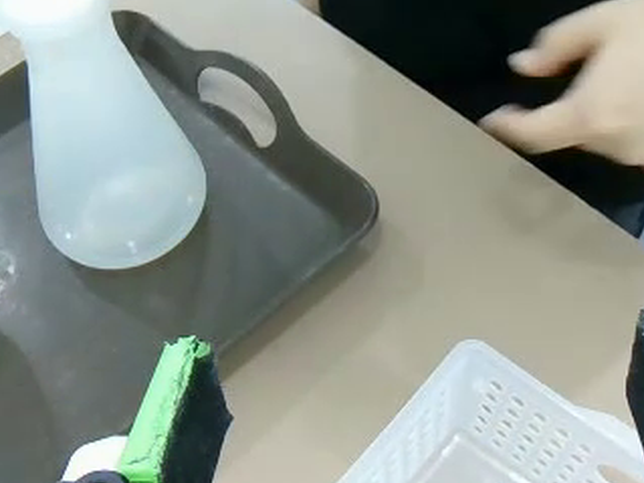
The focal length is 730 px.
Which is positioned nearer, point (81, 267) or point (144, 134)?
point (144, 134)

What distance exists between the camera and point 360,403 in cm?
37.5

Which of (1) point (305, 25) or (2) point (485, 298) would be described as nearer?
(2) point (485, 298)

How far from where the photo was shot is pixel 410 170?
45.9 centimetres

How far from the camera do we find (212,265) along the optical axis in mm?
423

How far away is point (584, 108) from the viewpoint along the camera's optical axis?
0.31 metres

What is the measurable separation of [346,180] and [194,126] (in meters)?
0.12

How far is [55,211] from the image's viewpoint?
1.283 ft

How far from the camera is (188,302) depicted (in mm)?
409

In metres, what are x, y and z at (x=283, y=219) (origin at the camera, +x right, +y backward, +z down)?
(-0.023, -0.438, -0.013)

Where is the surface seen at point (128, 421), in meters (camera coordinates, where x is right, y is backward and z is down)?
(-0.103, -0.371, 0.095)

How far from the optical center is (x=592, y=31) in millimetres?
312

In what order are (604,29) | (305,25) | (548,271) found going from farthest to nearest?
1. (305,25)
2. (548,271)
3. (604,29)

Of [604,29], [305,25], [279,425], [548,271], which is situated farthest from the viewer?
[305,25]

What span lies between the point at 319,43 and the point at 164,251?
0.682 feet

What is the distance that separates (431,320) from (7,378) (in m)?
0.24

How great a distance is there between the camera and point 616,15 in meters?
0.30

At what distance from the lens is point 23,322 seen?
407 mm

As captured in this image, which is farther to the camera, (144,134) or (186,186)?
(186,186)

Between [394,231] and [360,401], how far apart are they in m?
0.11

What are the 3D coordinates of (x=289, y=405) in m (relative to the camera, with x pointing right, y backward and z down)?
(-0.018, -0.376, 0.085)

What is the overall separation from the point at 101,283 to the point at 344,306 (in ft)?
0.47

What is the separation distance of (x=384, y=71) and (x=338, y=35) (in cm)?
5.3
